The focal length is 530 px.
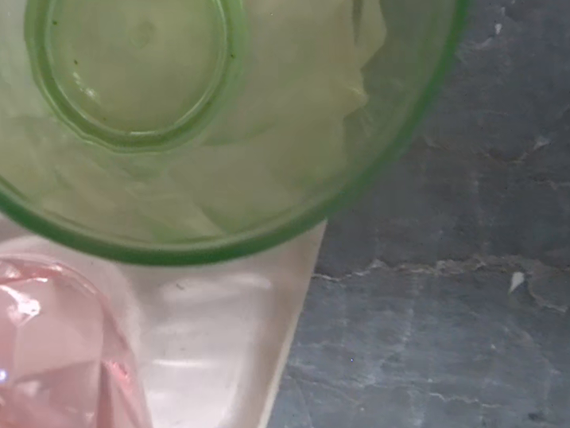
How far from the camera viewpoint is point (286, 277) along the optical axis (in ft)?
0.573

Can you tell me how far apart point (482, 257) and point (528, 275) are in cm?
2.0

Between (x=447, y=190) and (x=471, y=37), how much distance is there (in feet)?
0.156

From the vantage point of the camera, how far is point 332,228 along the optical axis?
0.187m

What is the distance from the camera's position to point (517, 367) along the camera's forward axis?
21.8 centimetres

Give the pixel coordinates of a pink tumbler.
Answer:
(17, 361)

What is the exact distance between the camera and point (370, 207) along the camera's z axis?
19.0 centimetres

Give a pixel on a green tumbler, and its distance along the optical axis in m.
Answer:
(141, 21), 0.153 m

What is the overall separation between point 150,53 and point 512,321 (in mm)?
156

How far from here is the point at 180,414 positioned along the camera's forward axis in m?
0.174

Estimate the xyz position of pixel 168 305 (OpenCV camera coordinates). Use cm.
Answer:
(-3.8, 2.7, 16.8)

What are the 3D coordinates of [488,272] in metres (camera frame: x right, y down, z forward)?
(0.068, 0.019, 0.208)

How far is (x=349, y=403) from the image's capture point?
7.78 inches

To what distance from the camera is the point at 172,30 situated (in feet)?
0.515

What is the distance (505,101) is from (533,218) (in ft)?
0.133

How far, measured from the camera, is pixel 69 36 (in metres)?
0.147
